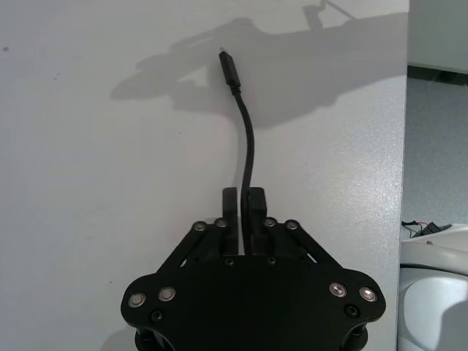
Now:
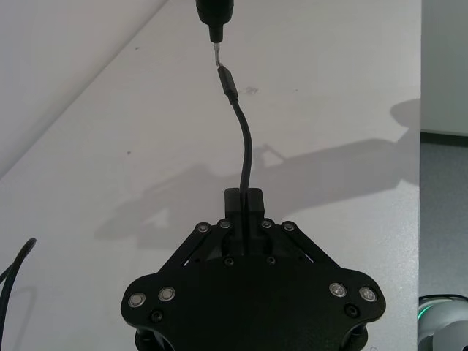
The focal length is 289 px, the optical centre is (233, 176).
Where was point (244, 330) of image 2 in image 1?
on the gripper
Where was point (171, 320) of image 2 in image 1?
on the gripper
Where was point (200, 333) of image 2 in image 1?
on the gripper
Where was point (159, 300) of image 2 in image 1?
on the gripper
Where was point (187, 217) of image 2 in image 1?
[101, 131]
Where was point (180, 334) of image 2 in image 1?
on the gripper
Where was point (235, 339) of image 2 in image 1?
on the gripper
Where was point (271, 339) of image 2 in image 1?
on the gripper
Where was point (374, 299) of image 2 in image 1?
on the gripper
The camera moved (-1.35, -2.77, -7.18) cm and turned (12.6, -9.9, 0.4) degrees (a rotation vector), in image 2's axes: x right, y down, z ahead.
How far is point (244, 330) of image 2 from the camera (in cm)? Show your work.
Match in image 1: it moves with the camera, so can't triangulate
Estimated depth ≈ 9.7 cm
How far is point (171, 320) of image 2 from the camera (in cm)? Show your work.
Match in image 1: it moves with the camera, so can't triangulate
Estimated depth ≈ 10.1 cm
